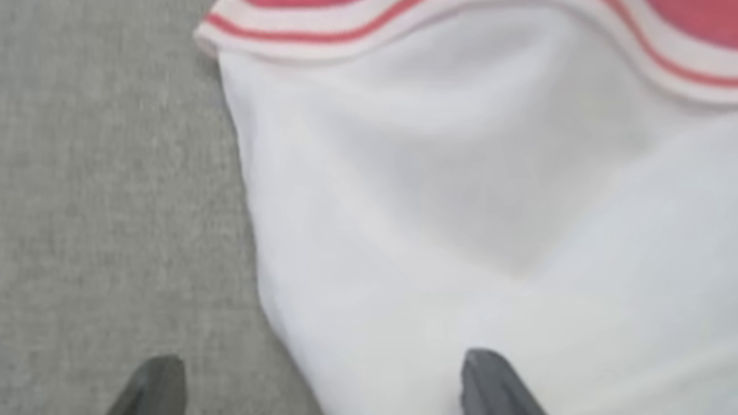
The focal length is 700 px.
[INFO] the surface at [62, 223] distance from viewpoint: 126mm.
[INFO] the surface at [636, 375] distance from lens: 104mm.
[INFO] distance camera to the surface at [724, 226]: 116mm.
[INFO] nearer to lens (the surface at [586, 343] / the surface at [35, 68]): The surface at [586, 343].
